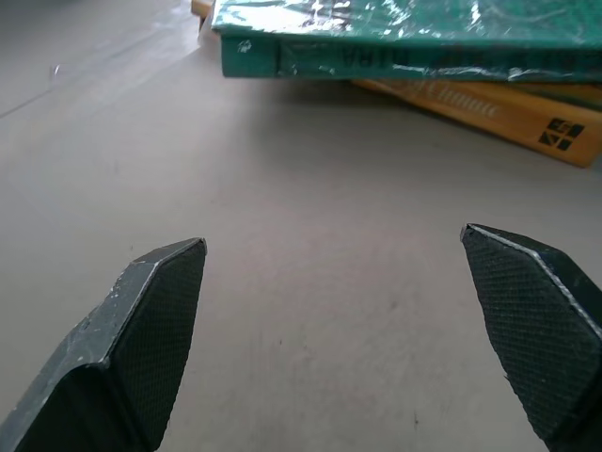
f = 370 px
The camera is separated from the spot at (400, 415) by 12 centimetres.
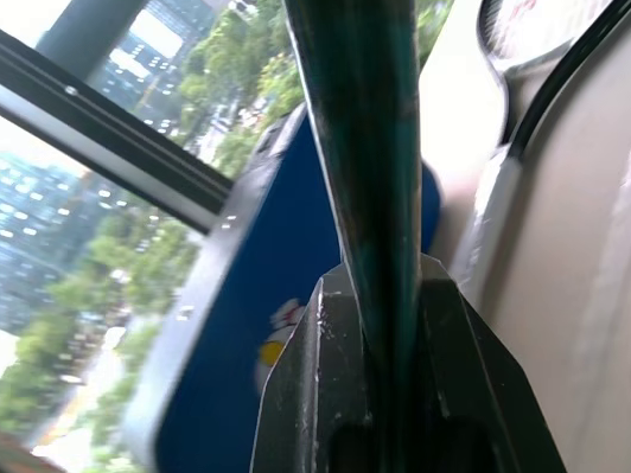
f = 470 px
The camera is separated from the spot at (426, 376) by 6 centimetres.
